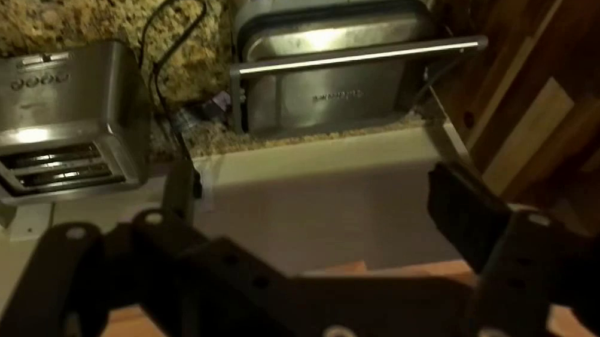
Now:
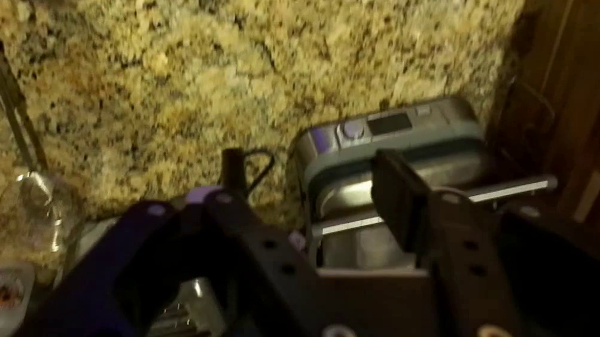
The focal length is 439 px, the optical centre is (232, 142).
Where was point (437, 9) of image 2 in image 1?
out of view
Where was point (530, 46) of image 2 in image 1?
out of view
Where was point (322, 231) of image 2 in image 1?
[240, 71]
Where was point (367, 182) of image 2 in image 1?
[300, 33]
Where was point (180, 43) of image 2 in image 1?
out of view
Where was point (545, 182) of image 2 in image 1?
[476, 42]
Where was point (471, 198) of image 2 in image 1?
[398, 53]
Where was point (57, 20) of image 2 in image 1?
out of view
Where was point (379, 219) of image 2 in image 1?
[300, 67]
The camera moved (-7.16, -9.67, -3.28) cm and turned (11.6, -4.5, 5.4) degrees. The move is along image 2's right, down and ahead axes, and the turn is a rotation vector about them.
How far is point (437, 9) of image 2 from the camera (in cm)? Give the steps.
Same point in image 1: out of view, so can't triangulate
Estimated depth ≈ 62.9 cm
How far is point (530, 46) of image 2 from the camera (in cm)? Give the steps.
Same point in image 1: out of view, so can't triangulate
Estimated depth ≈ 66.9 cm
